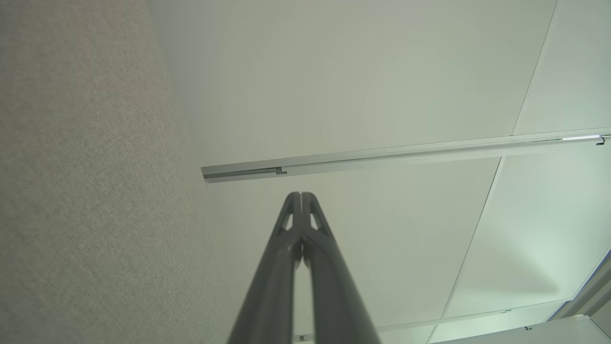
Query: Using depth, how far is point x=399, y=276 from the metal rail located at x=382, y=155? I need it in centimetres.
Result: 63.1
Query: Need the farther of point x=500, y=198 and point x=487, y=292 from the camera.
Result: point x=487, y=292
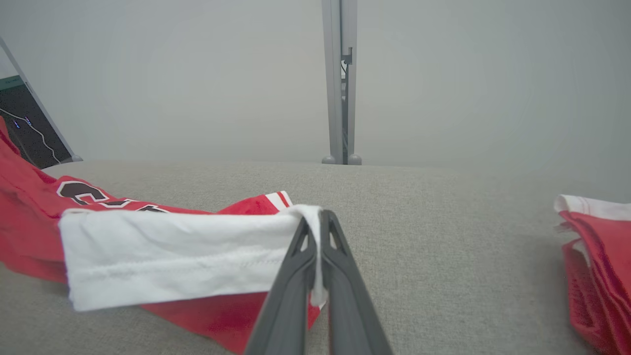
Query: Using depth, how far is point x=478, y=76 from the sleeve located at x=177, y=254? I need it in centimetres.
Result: 64.3
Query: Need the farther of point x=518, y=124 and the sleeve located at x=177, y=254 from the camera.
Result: point x=518, y=124
